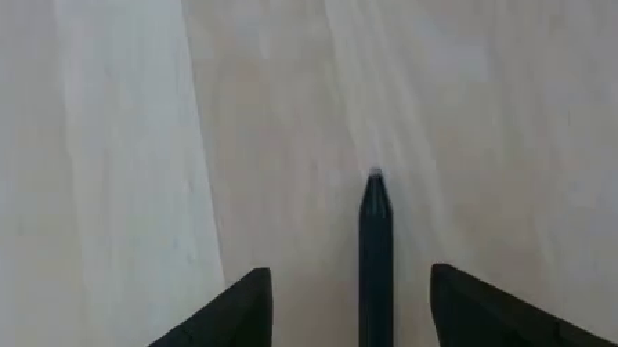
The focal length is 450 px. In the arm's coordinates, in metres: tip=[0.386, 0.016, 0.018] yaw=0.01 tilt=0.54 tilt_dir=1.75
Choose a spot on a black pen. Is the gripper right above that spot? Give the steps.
Black pen: at (376, 311)
Spot straight below the gripper: (349, 280)
Gap right in the image ≈ 0.007 m
Gap up in the image ≈ -0.009 m
Image right, in the arm's axes = (cos(yaw), sin(yaw)) = (cos(0.01), sin(0.01)) = (1.000, 0.010)
Image up, in the arm's axes = (-sin(yaw), cos(yaw)) = (-0.010, 1.000)
Move = gap right × image right + gap up × image up = 0.007 × (1.000, 0.010) + (-0.009) × (-0.010, 1.000) = (0.007, -0.009) m
Target = tip + move = (0.386, 0.016) + (0.007, -0.009) = (0.393, 0.007) m
Length of the move = √(0.007² + (-0.009)²) = 0.011 m
Lined up (within 0.02 m)? 0.011 < 0.02, so yes
